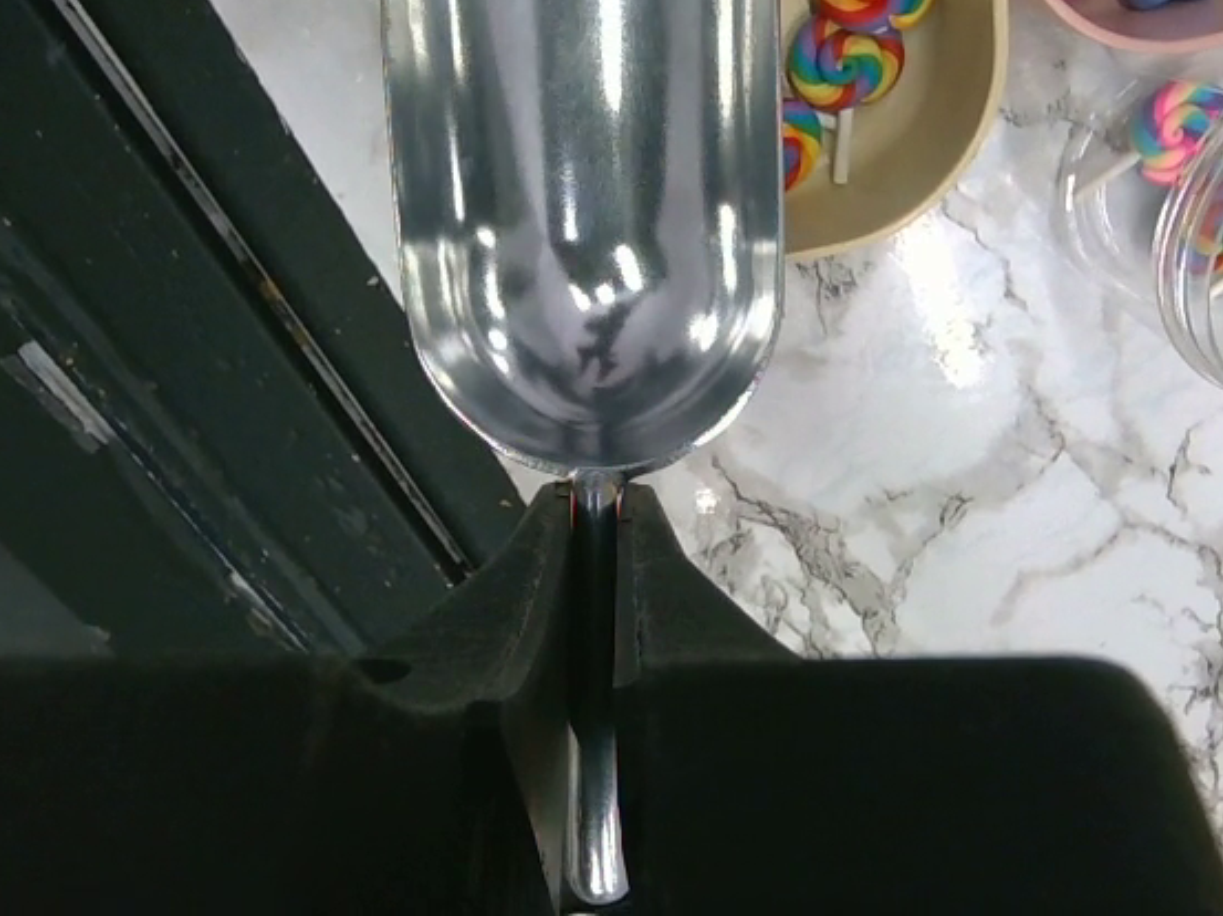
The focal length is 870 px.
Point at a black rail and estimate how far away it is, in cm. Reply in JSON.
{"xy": [169, 297], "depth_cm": 24.4}
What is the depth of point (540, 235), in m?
0.12
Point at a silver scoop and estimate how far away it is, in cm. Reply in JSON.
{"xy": [576, 144], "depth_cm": 12.0}
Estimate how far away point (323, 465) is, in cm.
27.2
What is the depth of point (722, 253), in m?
0.13
